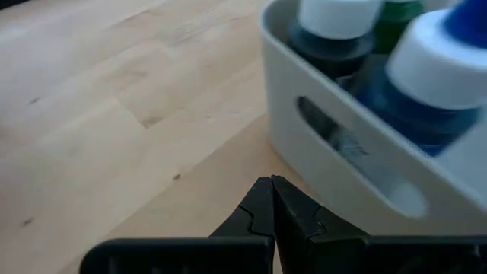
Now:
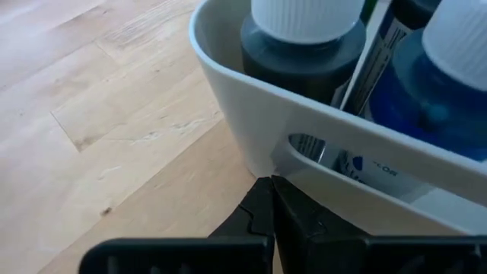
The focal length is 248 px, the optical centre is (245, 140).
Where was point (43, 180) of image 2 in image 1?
[117, 150]
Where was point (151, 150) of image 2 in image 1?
[209, 130]
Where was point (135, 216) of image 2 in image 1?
[201, 181]
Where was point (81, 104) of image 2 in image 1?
[143, 90]
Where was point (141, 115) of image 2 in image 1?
[197, 101]
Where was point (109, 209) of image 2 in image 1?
[179, 175]
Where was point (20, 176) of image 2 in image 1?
[96, 146]
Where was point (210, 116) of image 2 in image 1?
[258, 105]
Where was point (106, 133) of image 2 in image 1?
[168, 115]
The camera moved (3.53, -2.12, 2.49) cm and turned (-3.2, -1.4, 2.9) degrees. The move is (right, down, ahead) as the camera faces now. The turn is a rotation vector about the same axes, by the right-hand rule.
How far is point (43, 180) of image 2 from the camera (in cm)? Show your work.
Same point in image 1: (117, 150)
Lens distortion: small
Without the rotation = (117, 150) rotated by (3.2, 1.4, -2.9) degrees = (125, 142)
Disparity in x = 125 - 43 = 82 px
Pixels from centre = 125 - 245 = -120 px
Depth = (focal length * move right - pixels from centre * move ahead) / disparity = (248 * 3.53 - (-120) * 2.49) / 82 = (875.44 - (-298.8)) / 82 = 1174.24 / 82 = 14.3 cm
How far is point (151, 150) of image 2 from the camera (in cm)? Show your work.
Same point in image 1: (209, 130)
Lens distortion: small
Without the rotation = (209, 130) rotated by (3.2, 1.4, -2.9) degrees = (214, 118)
Disparity in x = 214 - 151 = 63 px
Pixels from centre = 214 - 245 = -31 px
Depth = (focal length * move right - pixels from centre * move ahead) / disparity = (248 * 3.53 - (-31) * 2.49) / 63 = (875.44 - (-77.19)) / 63 = 952.63 / 63 = 15.1 cm
